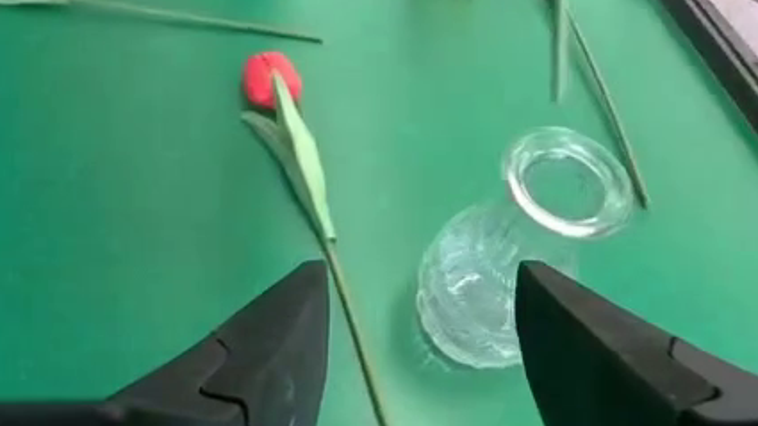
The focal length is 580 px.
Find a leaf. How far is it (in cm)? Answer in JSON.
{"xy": [304, 148], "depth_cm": 34.2}
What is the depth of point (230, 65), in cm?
40.5
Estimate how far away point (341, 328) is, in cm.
30.5
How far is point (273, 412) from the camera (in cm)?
6.7
